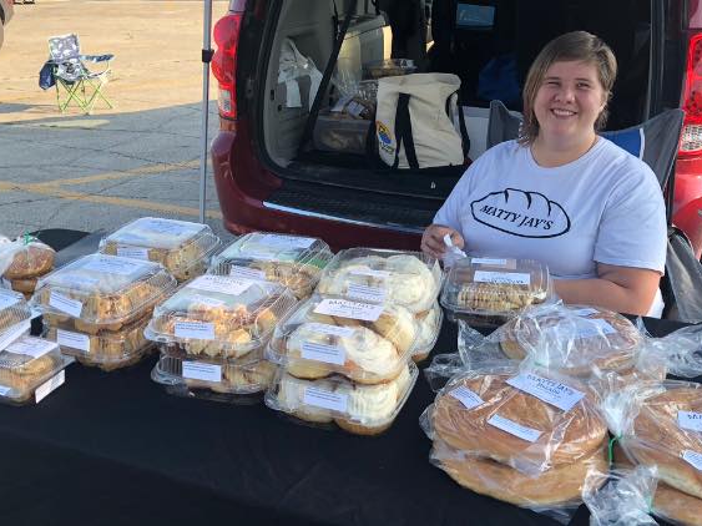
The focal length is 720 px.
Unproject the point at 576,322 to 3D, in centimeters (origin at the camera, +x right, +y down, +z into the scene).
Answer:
(43, 11, 137)

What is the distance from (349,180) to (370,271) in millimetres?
1660

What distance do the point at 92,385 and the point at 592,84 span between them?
150 centimetres

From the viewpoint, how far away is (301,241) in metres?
1.79

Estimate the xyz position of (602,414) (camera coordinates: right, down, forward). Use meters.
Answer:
(0.40, 0.24, 1.14)

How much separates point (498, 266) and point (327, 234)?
1.33 meters

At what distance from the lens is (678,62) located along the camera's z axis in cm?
236

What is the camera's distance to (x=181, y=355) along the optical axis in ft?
4.53

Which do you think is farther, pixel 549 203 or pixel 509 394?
pixel 549 203

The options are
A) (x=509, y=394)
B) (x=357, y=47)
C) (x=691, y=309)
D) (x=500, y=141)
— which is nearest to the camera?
(x=509, y=394)

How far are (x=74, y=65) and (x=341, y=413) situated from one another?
7719 mm

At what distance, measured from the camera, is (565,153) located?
6.78ft

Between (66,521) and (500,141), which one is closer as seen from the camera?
(66,521)

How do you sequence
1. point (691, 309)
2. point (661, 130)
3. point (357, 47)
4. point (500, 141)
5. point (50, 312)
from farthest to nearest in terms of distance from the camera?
point (357, 47) > point (500, 141) > point (661, 130) > point (691, 309) > point (50, 312)

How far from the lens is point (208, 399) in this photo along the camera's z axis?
1.36 meters

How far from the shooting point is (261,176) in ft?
10.1

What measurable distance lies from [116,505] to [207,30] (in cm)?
219

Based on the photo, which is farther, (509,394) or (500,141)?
(500,141)

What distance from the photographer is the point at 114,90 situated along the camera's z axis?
9.57 metres

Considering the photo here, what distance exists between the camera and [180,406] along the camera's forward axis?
134 centimetres

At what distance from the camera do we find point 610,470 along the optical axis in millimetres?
1091

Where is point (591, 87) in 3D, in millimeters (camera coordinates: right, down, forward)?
(671, -488, 1998)

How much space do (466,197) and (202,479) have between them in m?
1.32
